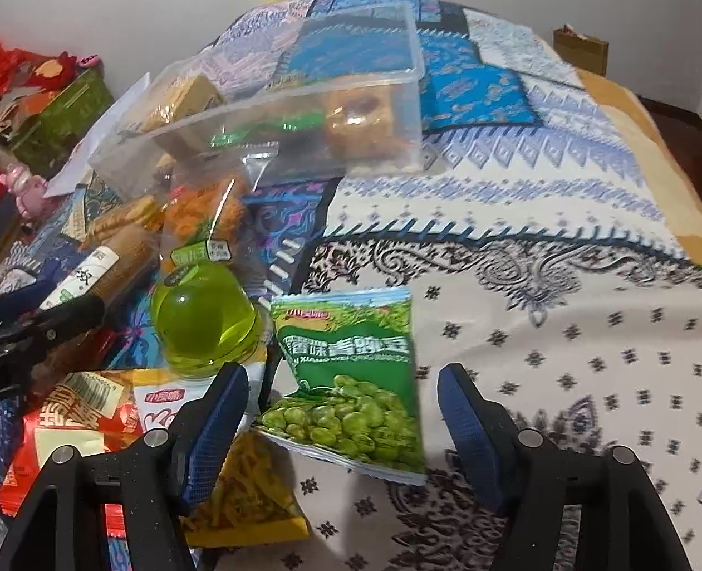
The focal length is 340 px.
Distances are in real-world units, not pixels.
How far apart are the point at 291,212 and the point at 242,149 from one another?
5.4cm

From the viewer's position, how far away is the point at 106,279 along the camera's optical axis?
0.551 feet

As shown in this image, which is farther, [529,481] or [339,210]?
[339,210]

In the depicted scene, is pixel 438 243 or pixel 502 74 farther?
pixel 502 74

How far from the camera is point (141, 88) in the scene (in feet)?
2.318

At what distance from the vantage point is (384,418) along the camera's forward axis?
10.0 cm

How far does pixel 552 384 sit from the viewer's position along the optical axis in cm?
10.9

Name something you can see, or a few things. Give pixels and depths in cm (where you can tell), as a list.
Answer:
- green pea snack bag [351,383]: 10.6 cm
- green jelly cup [206,323]: 13.0 cm
- yellow snack bag [250,500]: 9.6 cm
- clear plastic bin [261,138]

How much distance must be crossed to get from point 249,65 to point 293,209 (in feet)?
0.993

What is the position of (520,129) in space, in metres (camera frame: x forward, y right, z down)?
(0.205, 0.120, -0.110)

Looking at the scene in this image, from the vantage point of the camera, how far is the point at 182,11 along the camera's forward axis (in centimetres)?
95.6

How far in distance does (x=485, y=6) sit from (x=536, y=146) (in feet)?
4.204

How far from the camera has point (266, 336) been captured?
0.482 feet

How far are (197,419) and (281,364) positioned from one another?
65 millimetres

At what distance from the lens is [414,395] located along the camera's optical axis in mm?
113

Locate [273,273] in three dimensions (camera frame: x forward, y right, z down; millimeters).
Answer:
(177, -40, -6)

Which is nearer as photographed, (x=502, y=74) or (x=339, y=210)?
(x=339, y=210)

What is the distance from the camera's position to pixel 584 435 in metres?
0.095
